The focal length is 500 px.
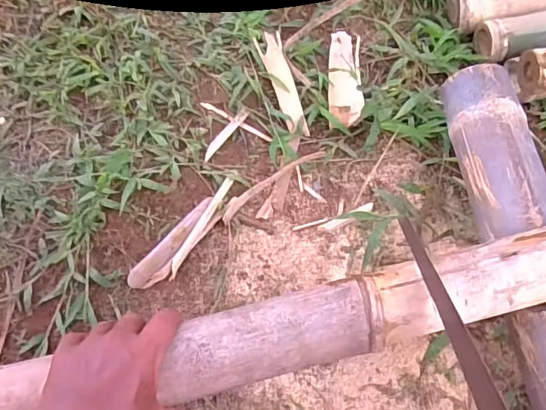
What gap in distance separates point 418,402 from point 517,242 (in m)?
0.235

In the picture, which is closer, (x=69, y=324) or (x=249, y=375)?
(x=249, y=375)

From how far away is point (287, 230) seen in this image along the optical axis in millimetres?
730

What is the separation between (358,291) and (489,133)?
293 mm

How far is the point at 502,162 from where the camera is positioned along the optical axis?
1.986 ft

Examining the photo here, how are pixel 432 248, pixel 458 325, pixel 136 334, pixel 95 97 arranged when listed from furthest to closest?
pixel 95 97, pixel 432 248, pixel 136 334, pixel 458 325

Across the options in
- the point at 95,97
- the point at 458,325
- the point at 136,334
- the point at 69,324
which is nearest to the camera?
the point at 458,325

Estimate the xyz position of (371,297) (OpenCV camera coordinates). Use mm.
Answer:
(95, 89, 480)

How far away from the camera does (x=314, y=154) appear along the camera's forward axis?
2.572ft

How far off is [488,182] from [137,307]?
471 mm

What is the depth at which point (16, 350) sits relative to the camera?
626 mm

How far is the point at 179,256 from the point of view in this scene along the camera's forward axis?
695 mm

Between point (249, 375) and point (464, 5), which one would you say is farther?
point (464, 5)

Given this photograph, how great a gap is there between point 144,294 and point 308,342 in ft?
0.926

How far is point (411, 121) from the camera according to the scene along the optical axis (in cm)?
82.3

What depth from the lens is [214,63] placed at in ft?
2.818

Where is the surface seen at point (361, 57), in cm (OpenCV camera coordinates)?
(16.0, -26.7, 90.5)

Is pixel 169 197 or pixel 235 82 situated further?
pixel 235 82

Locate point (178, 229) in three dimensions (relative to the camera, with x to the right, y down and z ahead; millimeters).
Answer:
(-130, 34, 710)

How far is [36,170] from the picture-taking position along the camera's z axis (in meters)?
0.751

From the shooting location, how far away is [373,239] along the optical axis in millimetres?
714

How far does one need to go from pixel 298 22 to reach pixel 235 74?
17.8 centimetres

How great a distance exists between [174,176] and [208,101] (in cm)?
16.2
